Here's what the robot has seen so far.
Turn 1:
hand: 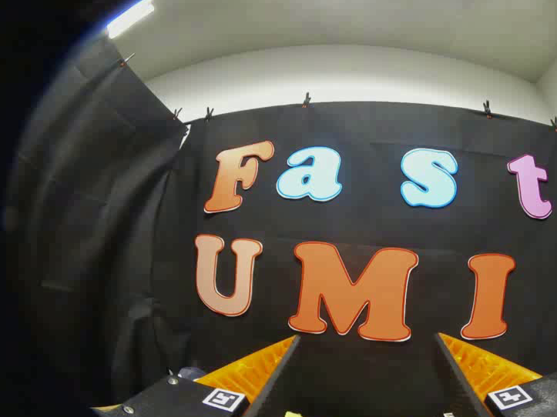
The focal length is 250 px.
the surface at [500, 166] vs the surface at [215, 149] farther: the surface at [215, 149]
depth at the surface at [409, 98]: 112.0 cm
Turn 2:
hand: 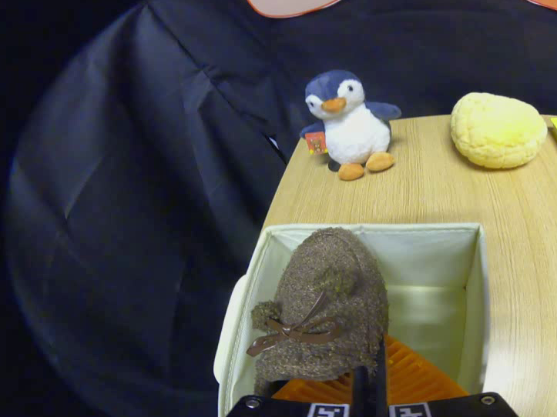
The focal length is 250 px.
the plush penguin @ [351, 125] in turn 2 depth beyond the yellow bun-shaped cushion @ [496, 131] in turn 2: 15.4 cm
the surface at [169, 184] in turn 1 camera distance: 122.9 cm
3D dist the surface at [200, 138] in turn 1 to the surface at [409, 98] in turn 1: 114.3 cm
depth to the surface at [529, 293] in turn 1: 42.4 cm
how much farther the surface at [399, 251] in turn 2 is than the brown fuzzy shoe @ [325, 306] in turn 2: 7.3 cm
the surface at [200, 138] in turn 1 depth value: 131.8 cm
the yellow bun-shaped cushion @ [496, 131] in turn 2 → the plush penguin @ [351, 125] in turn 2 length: 23.9 cm
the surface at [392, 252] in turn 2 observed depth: 19.3 cm
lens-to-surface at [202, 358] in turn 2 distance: 66.8 cm
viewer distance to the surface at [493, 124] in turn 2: 25.1 cm
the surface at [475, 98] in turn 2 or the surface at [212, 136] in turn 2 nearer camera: the surface at [475, 98] in turn 2
